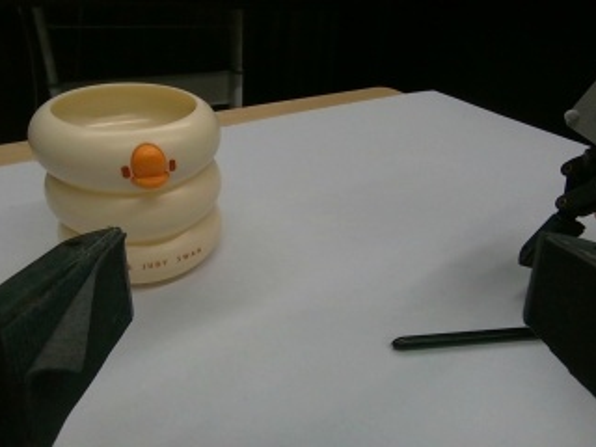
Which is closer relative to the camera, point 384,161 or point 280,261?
point 280,261

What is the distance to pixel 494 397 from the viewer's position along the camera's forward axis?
0.682 feet

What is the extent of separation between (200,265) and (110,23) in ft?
5.14

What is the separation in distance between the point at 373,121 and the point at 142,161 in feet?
1.31

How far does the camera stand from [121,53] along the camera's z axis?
1.55 meters

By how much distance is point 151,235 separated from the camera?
224 mm

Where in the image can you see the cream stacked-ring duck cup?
[125,176]

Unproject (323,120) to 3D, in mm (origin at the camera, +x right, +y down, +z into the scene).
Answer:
(32, -133, 523)

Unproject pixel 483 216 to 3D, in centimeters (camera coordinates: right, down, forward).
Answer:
(16.3, -0.6, 36.0)

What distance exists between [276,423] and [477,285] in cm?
17.2

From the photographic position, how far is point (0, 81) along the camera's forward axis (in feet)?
4.51

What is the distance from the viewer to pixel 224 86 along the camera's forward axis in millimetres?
1826

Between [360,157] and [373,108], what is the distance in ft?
0.58

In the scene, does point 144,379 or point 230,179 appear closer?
point 144,379

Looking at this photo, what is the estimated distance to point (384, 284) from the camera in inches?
10.67

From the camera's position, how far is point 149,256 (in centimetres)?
23.1

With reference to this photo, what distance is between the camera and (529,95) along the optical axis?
3.543 ft

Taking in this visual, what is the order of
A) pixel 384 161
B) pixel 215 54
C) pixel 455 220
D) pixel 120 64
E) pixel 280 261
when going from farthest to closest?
pixel 215 54
pixel 120 64
pixel 384 161
pixel 455 220
pixel 280 261
